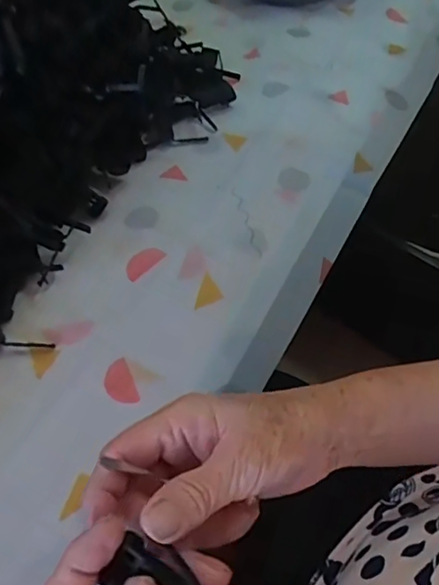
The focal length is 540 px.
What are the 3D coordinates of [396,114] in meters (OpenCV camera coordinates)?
(0.202, -0.204, 0.597)

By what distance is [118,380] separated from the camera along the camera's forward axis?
41.2 cm

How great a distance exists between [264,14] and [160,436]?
0.637 meters

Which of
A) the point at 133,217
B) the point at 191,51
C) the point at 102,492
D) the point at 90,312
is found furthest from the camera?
the point at 191,51

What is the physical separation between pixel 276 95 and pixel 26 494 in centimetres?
45.9

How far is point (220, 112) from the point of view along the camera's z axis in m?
0.592

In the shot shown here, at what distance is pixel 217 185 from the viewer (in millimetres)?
530

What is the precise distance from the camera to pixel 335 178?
0.517 meters

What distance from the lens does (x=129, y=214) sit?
514mm

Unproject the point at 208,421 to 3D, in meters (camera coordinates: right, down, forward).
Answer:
(-0.005, 0.064, 0.276)

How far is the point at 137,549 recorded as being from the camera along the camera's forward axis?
24.0 cm

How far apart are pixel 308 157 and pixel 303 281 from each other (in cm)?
14.0

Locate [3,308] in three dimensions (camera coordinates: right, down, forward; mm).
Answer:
(-170, 12, 455)

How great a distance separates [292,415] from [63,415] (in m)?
0.192

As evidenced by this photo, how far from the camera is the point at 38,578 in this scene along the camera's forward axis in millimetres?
341

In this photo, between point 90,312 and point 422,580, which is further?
point 90,312

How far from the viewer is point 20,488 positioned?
37.2 cm

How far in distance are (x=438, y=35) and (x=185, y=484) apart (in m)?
0.706

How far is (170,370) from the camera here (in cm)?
41.9

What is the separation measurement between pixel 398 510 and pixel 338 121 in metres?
0.394

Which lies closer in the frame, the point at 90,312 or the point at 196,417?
the point at 196,417

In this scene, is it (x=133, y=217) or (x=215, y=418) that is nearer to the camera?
(x=215, y=418)

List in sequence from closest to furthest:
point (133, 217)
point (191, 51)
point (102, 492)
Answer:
point (102, 492) → point (133, 217) → point (191, 51)
